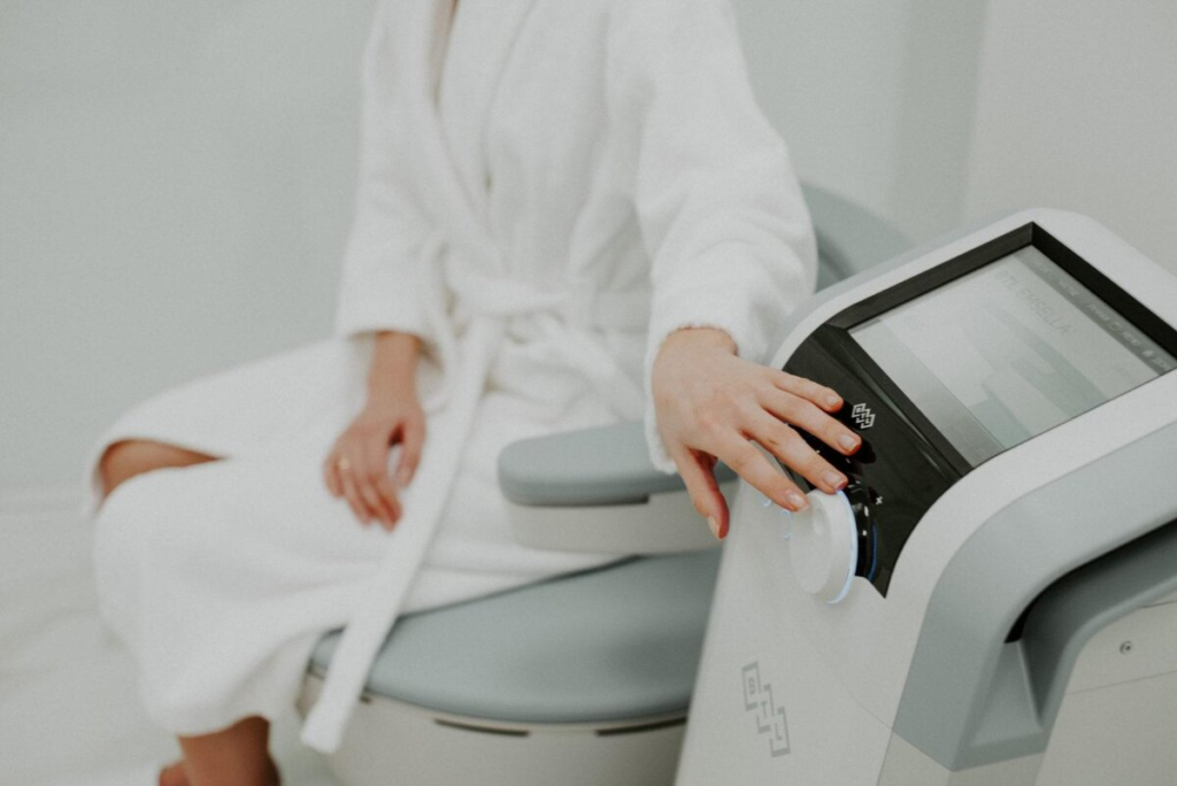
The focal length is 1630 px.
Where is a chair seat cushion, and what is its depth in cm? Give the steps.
Location: (554, 648)
Edges: (314, 670), (706, 621)
Apparent size = √((706 − 314)² + (670 − 621)²) = 395 px
Actual size ≈ 34.1 cm
Depth = focal length × actual size / apparent size = 1630 × 34.1 / 395 = 140.7 cm
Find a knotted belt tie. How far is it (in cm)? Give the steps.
Location: (453, 426)
Edges: (305, 740), (552, 292)
Apparent size = √((552 − 305)² + (740 − 292)²) = 512 px
Actual size ≈ 47.5 cm
Depth = focal length × actual size / apparent size = 1630 × 47.5 / 512 = 151.2 cm
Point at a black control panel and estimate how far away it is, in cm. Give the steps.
Location: (872, 470)
Edges: (828, 326), (886, 590)
Apparent size = √((886 − 828)² + (590 − 326)²) = 270 px
Actual size ≈ 15.9 cm
Depth = focal length × actual size / apparent size = 1630 × 15.9 / 270 = 96.0 cm
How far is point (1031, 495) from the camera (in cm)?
87.9
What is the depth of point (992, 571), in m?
0.872
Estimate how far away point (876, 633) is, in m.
0.934
